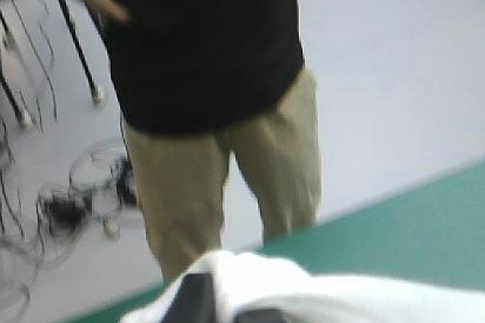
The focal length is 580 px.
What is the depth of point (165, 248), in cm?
114.9
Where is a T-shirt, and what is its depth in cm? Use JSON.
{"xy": [206, 57], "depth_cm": 87.7}
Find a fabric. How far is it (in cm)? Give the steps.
Position in the image: (180, 171)
Edge pixels: (141, 205), (317, 151)
Span in the image = √((317 − 141)² + (205 − 151)²) = 184 px
Real span ≈ 35.1 cm
Depth = focal length × real span ÷ span in the image = 580 × 35.1 ÷ 184 = 110.6 cm
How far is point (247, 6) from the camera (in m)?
0.856
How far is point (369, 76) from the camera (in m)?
2.381
